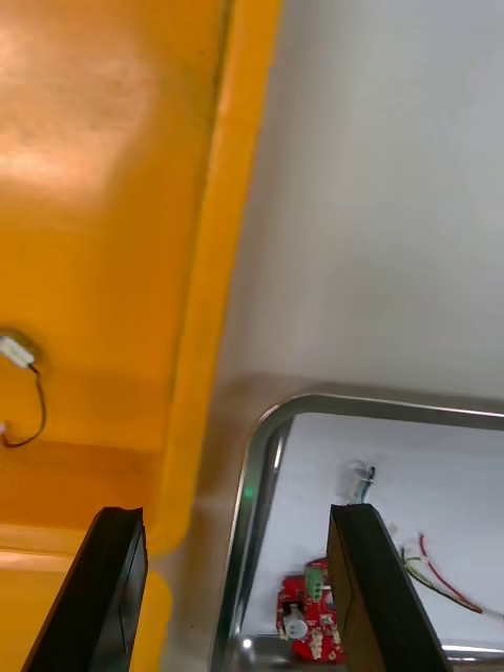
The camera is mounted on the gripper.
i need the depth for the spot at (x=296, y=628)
11.5 in
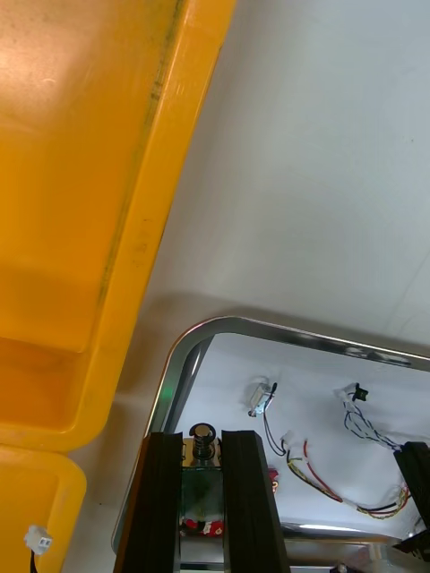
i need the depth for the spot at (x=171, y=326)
9.9 in
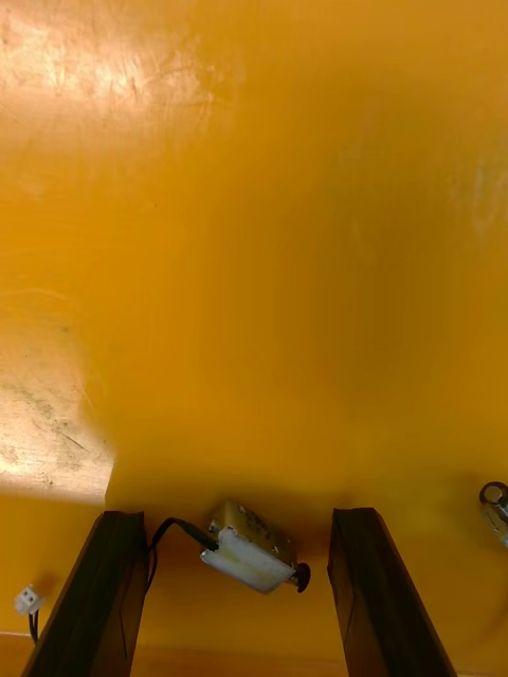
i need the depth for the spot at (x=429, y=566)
4.3 in
